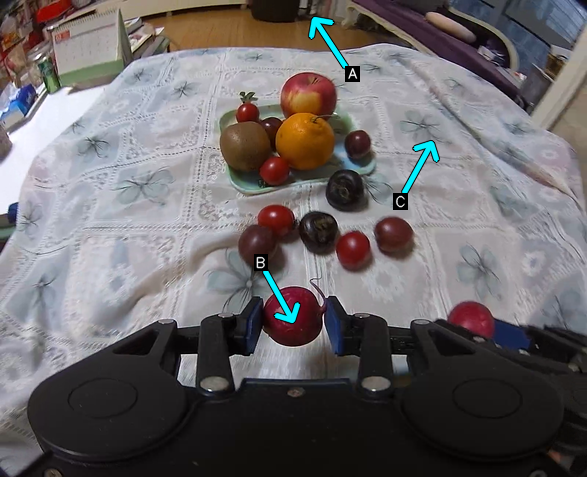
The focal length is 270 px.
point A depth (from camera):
181.2cm
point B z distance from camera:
13.2cm
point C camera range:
37.1cm
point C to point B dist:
37.2cm
